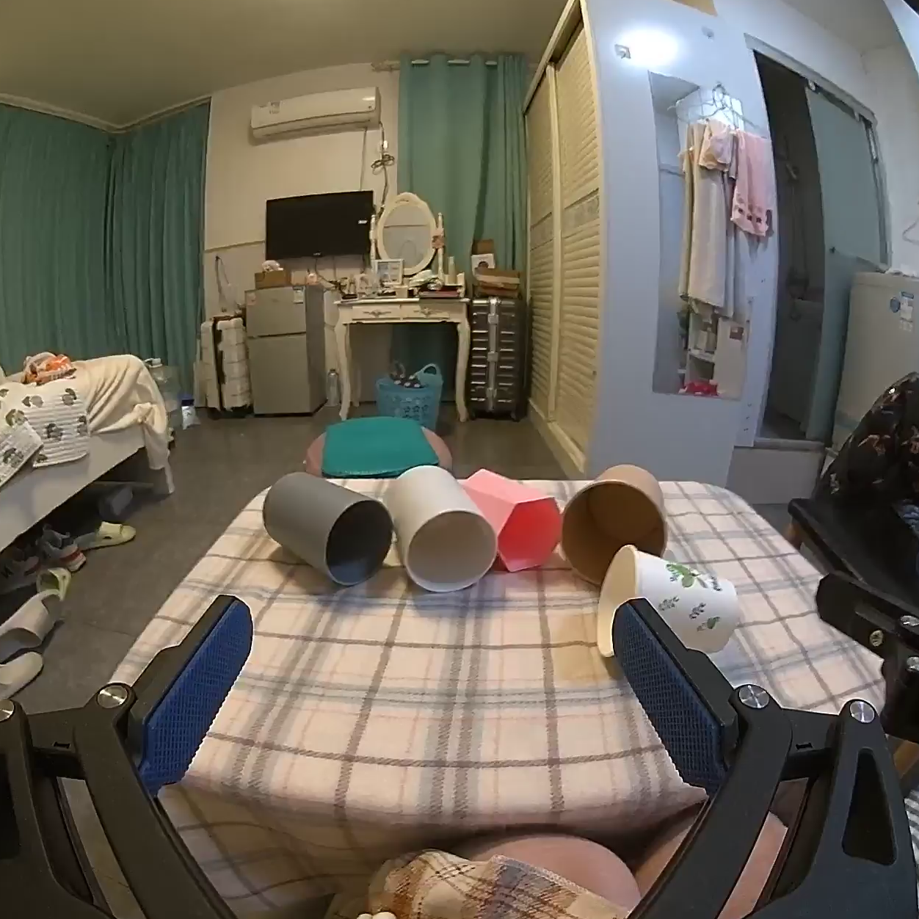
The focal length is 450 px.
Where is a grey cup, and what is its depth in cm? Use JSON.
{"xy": [310, 513], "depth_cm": 33.7}
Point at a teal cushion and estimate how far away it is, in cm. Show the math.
Position in the image: (379, 446)
Edges: (323, 447), (430, 445)
Span in the image = √((430 − 323)² + (447 − 445)²) = 107 px
True span ≈ 19.0 cm
Distance from the camera = focal length × true span ÷ span in the image = 450 × 19.0 ÷ 107 = 79.9 cm
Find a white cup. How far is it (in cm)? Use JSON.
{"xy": [445, 536], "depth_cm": 32.8}
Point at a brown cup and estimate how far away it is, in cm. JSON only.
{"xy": [616, 509], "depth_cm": 34.6}
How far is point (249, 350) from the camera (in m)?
2.584
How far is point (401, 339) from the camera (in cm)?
272.8
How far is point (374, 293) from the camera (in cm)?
249.2
